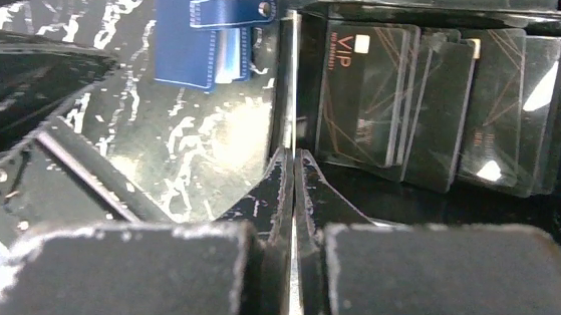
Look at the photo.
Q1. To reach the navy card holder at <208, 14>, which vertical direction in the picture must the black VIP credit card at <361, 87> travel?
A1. up

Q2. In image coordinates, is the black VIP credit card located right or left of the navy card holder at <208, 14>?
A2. right

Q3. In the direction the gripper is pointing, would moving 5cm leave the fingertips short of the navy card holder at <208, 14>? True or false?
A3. true

